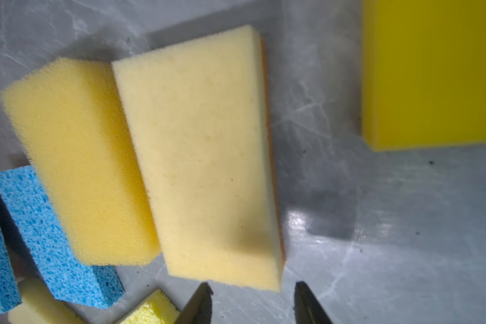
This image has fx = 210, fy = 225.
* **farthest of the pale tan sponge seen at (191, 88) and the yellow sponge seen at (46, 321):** The yellow sponge.
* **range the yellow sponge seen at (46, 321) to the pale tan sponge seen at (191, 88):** 282 mm.
